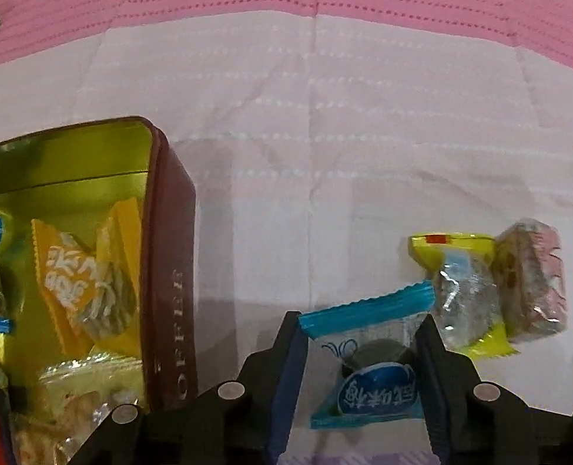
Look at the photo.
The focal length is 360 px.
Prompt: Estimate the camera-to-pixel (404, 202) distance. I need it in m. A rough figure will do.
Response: 0.16 meters

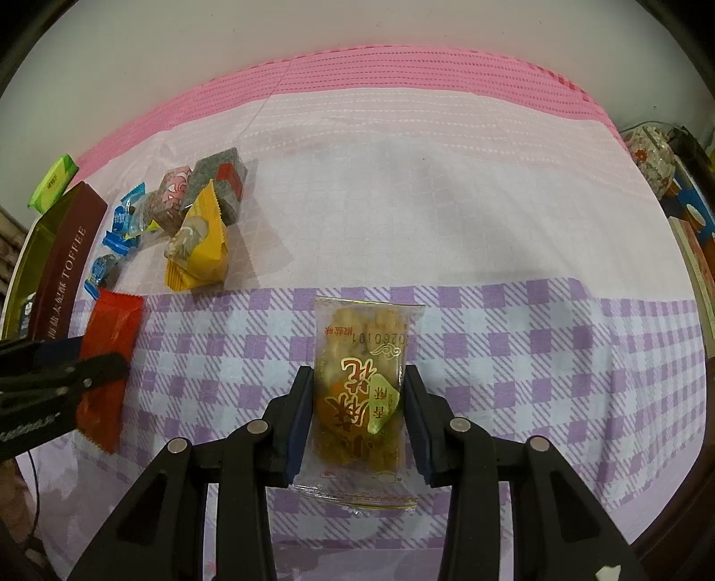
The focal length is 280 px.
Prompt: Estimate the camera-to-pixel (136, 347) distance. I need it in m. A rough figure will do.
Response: 0.14 meters

